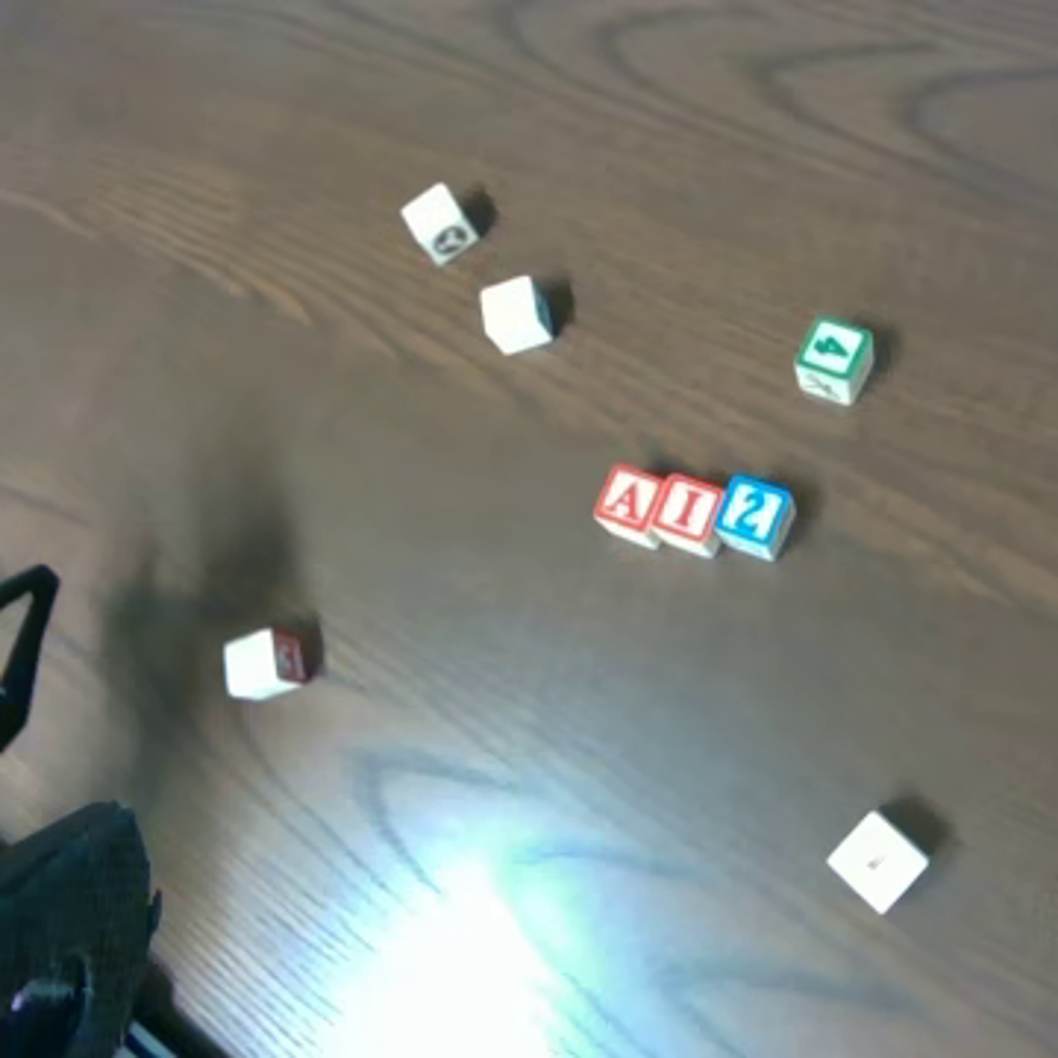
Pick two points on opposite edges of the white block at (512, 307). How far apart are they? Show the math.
Physical size ≈ 3.9 cm
Opposite edges: (504, 282), (526, 349)
Size in the image = √((526 - 504)² + (349 - 282)²) = 71 px
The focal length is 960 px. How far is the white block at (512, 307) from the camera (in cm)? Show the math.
Depth = focal length × physical size / size in the image = 960 × 3.9 / 71 = 52.7 cm
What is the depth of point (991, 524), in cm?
45.4
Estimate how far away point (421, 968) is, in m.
0.480
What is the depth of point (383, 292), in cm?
60.6
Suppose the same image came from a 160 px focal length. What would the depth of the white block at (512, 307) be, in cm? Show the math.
Depth = focal length × physical size / size in the image = 160 × 3.9 / 71 = 8.8 cm
